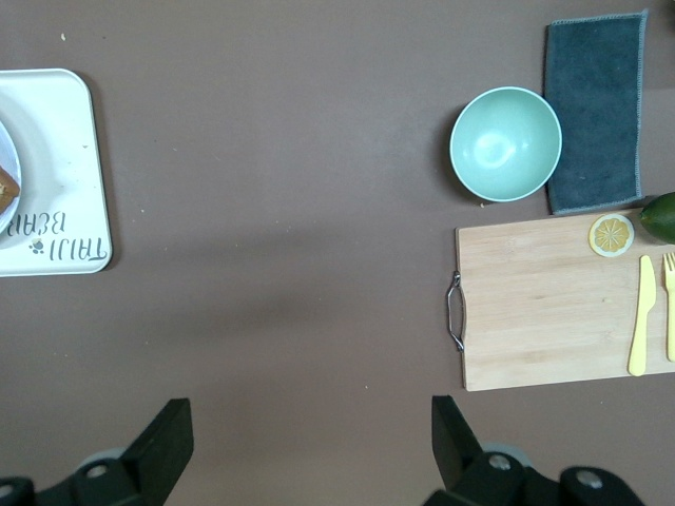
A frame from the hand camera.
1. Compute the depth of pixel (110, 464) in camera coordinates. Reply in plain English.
Roughly 0.107 m.
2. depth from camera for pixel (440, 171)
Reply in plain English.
It's about 0.537 m away.
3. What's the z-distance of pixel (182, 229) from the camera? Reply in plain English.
It's 0.554 m away.
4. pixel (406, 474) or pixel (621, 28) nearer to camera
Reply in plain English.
Pixel (621, 28).
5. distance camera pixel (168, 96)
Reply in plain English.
Maybe 0.524 m.
